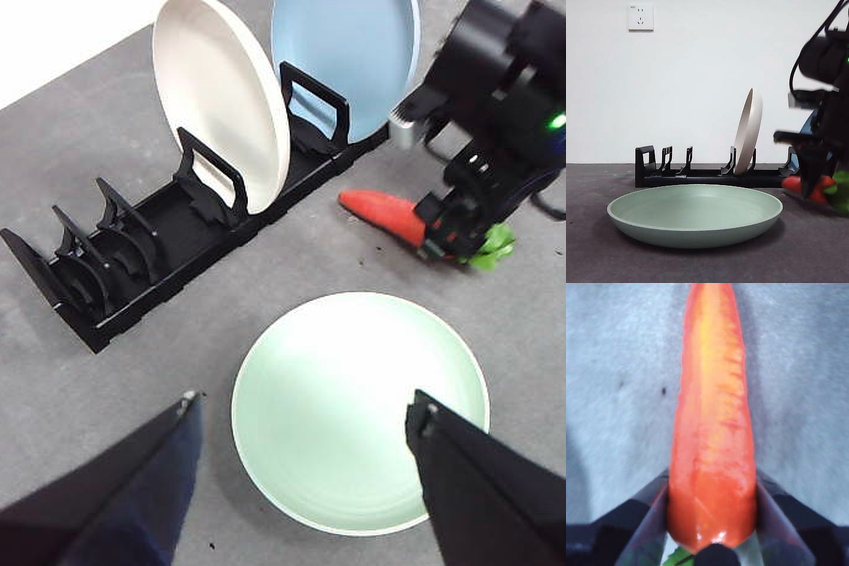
- the green plate near [361, 410] left-right relation to gripper: Right.
- the carrot near [384, 217] left-right relation to gripper: Right.
- the green plate near [361, 410] offset above or below gripper aim (wrist camera): Down by 18 cm.
- fingers to the green plate near [361, 410] forward along the tool axis: 28 cm.
